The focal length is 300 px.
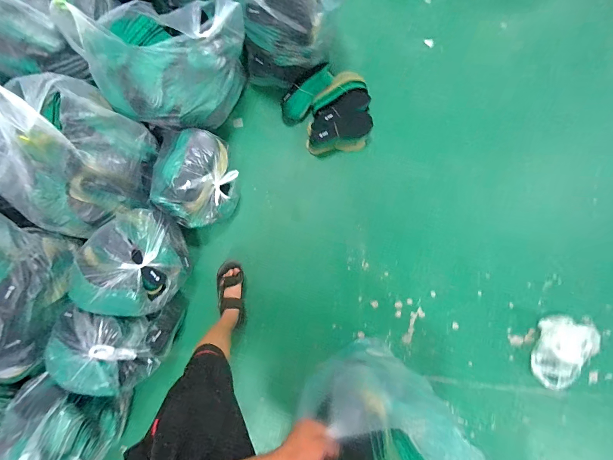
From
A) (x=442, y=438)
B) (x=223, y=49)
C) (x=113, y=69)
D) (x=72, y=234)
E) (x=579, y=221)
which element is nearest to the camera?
(x=442, y=438)

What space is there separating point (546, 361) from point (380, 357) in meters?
0.72

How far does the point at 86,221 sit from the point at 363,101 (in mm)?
1286

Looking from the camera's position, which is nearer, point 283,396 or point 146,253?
point 146,253

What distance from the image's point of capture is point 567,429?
4.111 ft

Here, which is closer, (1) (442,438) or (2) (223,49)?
(1) (442,438)

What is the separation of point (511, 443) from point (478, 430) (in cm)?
18.9

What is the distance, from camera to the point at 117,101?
1.04 meters

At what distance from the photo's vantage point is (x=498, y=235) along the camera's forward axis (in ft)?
4.64

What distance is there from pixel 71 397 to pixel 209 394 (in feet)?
2.10

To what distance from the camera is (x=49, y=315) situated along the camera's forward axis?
1.06m

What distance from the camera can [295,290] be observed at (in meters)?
1.35

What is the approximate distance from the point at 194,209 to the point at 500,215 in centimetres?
139.5

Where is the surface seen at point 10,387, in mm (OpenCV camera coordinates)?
(-1101, 581, 1102)

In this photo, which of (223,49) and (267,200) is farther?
(267,200)

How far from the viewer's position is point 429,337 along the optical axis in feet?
4.19

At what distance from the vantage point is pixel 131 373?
1.02 m

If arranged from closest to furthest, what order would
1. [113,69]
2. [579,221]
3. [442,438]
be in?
[442,438], [113,69], [579,221]

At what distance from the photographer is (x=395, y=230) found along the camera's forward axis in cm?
133.2

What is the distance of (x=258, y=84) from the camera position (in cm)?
136.0

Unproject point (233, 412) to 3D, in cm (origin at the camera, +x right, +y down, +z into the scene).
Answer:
(-16.2, 40.4, 67.6)

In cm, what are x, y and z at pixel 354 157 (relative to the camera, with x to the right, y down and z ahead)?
(22.5, -34.4, 142.6)

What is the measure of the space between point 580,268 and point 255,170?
1541mm
